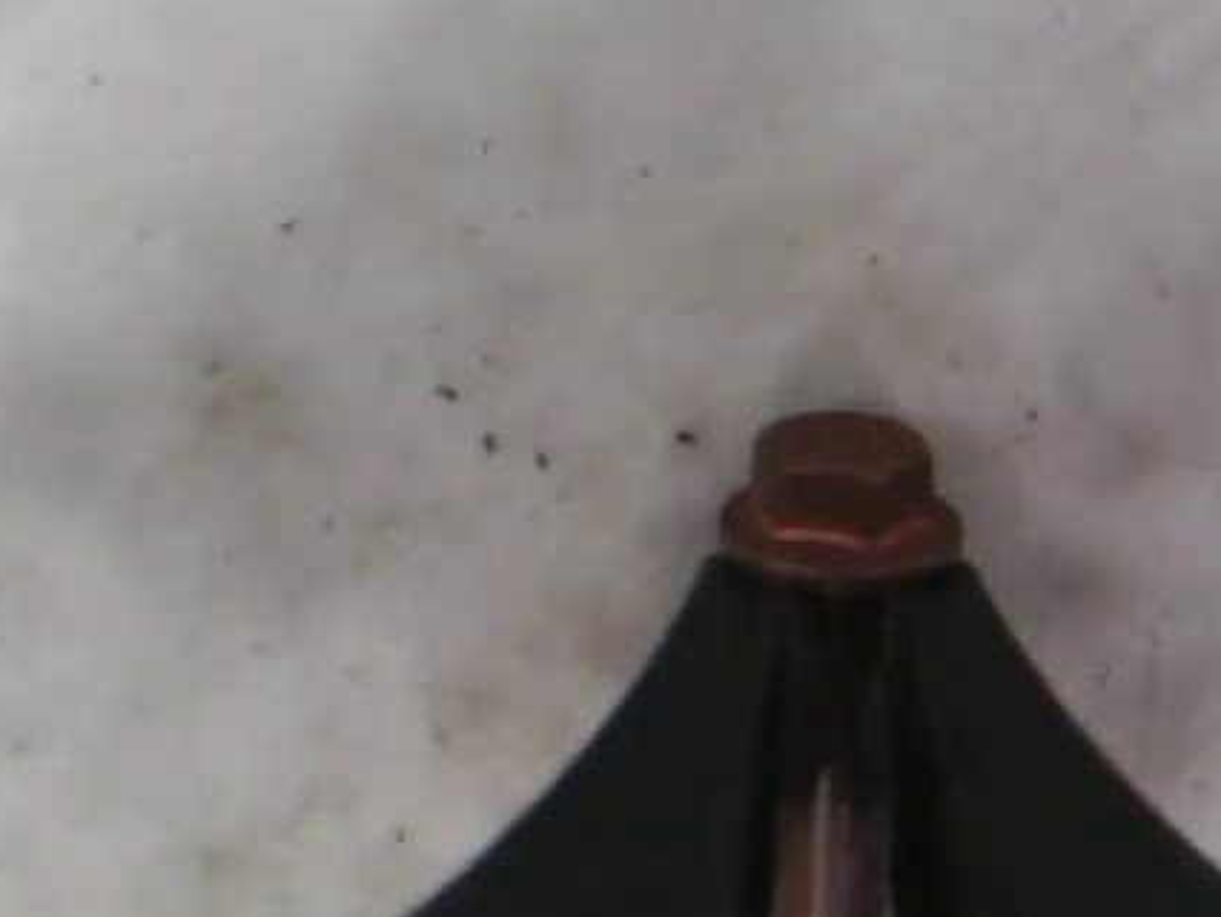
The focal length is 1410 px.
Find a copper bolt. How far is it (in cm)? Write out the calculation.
Position in the image: (838, 497)
Endpoints: (729, 498), (944, 498)
Apparent span = 944 − 729 = 215 px
Actual span ≈ 1.8 cm
Depth = focal length × actual span / apparent span = 1410 × 1.8 / 215 = 11.8 cm
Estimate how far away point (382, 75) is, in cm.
11.8
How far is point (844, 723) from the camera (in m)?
0.115
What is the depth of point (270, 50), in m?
0.117
